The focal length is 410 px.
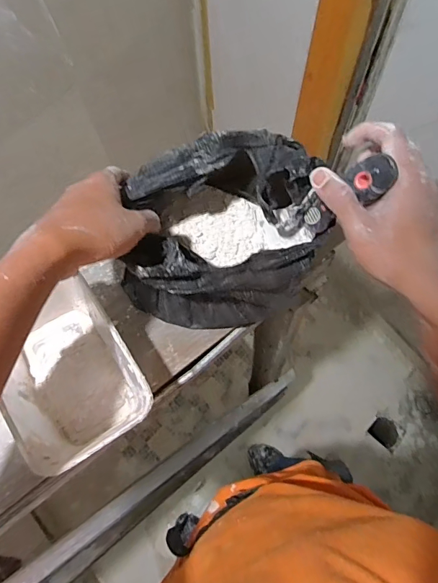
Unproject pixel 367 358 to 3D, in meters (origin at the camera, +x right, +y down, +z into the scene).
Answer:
(0.561, 0.254, 1.549)

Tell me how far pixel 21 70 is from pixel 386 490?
5.522ft

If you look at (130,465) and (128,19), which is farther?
(130,465)

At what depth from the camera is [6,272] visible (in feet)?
0.89

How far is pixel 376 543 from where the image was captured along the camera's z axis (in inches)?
11.93

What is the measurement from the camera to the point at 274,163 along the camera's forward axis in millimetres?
360

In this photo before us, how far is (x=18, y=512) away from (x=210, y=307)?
11.22 inches

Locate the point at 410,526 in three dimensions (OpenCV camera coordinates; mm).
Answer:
(148, 181, 316)

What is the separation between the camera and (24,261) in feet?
0.92

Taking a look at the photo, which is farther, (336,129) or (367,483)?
(367,483)

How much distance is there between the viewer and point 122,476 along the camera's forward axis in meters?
1.43

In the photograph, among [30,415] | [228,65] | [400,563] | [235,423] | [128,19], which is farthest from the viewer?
[228,65]

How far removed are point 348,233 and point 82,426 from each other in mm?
323

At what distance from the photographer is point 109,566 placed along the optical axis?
1292mm

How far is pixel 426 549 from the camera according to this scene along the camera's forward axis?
28.9 cm

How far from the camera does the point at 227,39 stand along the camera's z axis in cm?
126.3

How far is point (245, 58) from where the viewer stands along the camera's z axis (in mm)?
1233

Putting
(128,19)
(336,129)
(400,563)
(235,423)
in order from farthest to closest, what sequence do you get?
1. (128,19)
2. (336,129)
3. (235,423)
4. (400,563)

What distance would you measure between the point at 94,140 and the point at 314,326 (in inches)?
41.13

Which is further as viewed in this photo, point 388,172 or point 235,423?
point 235,423

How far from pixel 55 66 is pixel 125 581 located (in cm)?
153.6

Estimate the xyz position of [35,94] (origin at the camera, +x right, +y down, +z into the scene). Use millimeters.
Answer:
(-506, -545, 1123)

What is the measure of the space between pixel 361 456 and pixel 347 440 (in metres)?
0.07
